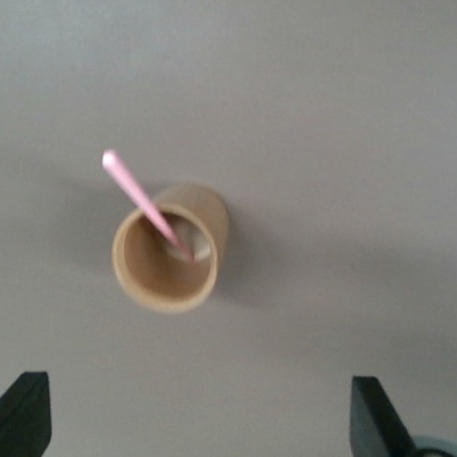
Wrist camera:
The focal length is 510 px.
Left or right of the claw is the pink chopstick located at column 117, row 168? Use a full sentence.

Relative to the gripper, the pink chopstick located at column 117, row 168 is on the left.

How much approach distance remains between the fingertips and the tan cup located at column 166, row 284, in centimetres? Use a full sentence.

The forward offset of the tan cup located at column 166, row 284 from the gripper's fingertips along the tool axis is 26.5 cm.

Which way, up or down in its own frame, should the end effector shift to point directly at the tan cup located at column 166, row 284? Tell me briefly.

It's down.

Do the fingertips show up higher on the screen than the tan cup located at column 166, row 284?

No.

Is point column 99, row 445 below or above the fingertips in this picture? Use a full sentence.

Point column 99, row 445 appears below the fingertips in the picture.

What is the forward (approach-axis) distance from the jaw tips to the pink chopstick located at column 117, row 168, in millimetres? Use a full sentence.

Looking down the gripper's axis, the fingertips are behind the pink chopstick located at column 117, row 168 by 166 mm.

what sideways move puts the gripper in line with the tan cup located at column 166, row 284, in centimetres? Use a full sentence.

Seen from the wrist camera, the tan cup located at column 166, row 284 is offset from the fingertips by 4.8 cm to the left.

